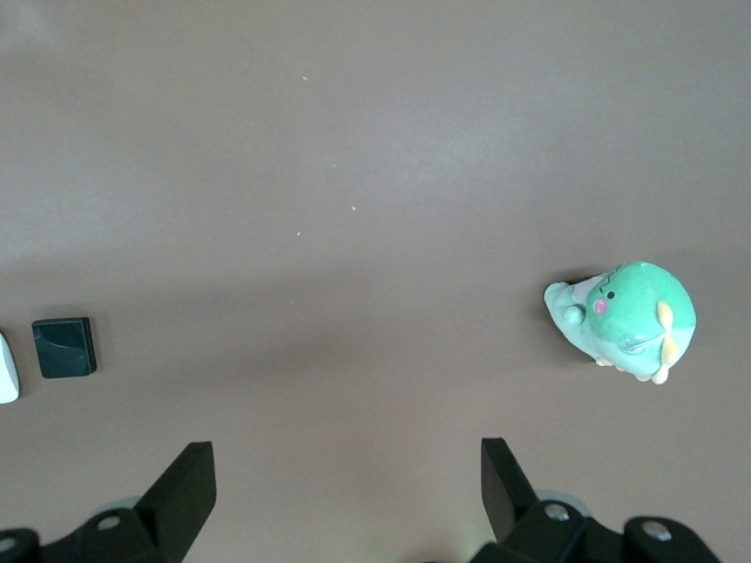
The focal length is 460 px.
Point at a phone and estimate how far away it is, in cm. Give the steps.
Pixel: (63, 346)
Endpoints: (61, 320), (68, 377)
Span in the image = sqrt((68 - 61)^2 + (377 - 320)^2) = 57 px
Real span: about 8.4 cm
Distance from the camera = focal length * real span / span in the image = 460 * 8.4 / 57 = 67.8 cm
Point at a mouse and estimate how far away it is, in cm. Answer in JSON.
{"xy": [5, 370], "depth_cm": 64.3}
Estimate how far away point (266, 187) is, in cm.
60.6
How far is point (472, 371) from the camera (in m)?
0.647
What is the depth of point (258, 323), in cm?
63.9
